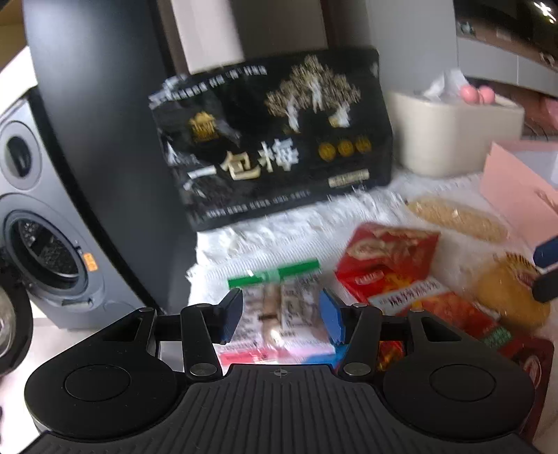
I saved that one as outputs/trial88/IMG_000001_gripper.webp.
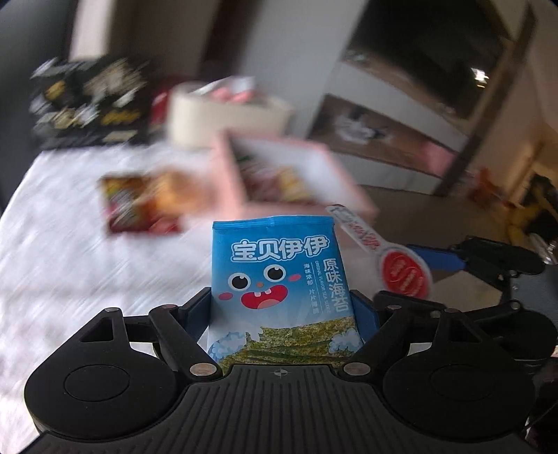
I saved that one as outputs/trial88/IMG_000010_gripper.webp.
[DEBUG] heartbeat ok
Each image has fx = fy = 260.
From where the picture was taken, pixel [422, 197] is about 2141 millimeters away.
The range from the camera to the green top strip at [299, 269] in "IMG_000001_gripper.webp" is 195 millimeters.
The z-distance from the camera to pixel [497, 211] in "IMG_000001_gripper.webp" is 210 millimeters.
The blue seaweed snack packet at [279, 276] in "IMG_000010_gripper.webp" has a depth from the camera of 134 millimeters.
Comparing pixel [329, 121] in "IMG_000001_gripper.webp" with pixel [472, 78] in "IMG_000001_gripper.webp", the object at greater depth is pixel [472, 78] in "IMG_000001_gripper.webp".
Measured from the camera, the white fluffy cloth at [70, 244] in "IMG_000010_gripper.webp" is 214 millimeters away.
